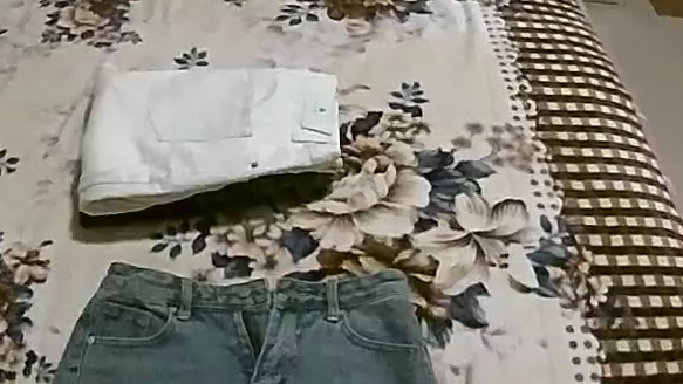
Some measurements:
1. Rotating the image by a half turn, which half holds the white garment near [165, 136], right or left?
right
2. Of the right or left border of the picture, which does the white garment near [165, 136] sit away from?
right
